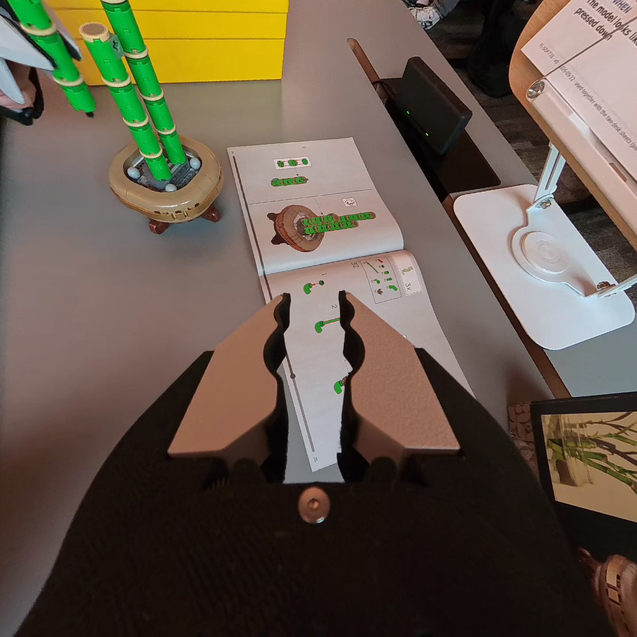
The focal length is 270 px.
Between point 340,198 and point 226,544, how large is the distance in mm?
353

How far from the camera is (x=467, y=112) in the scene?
0.345 metres

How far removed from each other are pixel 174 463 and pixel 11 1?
0.871 ft

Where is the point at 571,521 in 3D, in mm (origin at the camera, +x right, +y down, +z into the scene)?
(185, 149, 196)

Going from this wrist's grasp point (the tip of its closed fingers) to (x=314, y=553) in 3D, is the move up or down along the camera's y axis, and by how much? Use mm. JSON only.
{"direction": "down", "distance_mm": 52}

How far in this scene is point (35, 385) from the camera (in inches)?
8.76

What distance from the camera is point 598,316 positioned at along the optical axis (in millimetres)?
321

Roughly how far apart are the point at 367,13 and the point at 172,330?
0.710m

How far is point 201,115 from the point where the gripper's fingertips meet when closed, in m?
0.372

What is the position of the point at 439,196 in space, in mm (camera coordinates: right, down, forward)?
(172, -174, 380)

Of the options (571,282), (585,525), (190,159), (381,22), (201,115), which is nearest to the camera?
(585,525)

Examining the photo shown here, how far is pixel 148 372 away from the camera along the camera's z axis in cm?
23.8

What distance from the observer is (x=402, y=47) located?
1.620 feet

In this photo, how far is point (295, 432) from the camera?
0.236 metres

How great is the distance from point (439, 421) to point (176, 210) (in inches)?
10.80

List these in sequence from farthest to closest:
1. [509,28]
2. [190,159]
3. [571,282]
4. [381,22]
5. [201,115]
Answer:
1. [509,28]
2. [381,22]
3. [201,115]
4. [571,282]
5. [190,159]

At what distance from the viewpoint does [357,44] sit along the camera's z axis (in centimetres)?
48.3

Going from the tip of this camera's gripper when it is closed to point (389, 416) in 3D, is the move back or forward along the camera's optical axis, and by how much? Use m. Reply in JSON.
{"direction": "back", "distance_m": 0.082}

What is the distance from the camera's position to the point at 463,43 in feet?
6.459

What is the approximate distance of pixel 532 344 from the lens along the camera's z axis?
302mm

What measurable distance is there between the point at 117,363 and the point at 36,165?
0.261m

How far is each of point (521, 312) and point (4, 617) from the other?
0.501 metres

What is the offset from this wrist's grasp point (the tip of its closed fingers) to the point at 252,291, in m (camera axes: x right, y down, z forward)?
(-0.068, -0.016, 0.127)

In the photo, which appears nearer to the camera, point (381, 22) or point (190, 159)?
point (190, 159)

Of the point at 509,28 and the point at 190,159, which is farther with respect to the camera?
the point at 509,28

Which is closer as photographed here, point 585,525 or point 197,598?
point 197,598

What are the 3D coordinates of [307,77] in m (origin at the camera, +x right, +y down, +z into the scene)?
(-0.018, -0.385, 0.426)
